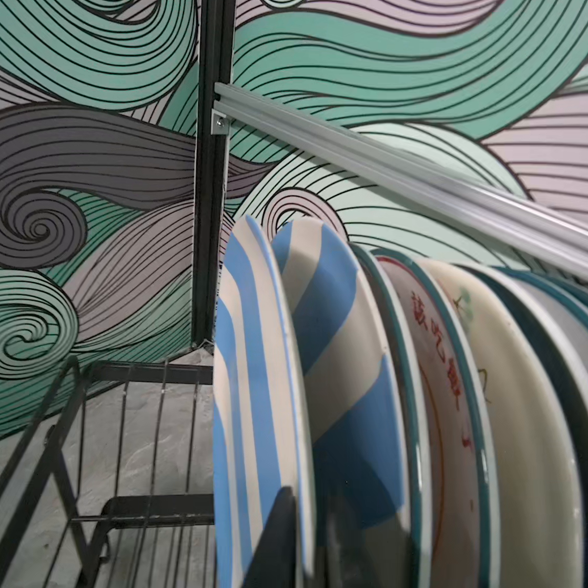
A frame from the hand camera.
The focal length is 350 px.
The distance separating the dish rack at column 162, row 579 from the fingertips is 14.6 inches.
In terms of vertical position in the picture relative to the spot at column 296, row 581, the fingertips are further up.
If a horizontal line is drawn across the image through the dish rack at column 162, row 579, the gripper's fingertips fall above it.
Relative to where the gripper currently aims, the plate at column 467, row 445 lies 1.6 inches right and 0.6 inches up.
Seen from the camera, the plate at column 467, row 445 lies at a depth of 3.6 inches.
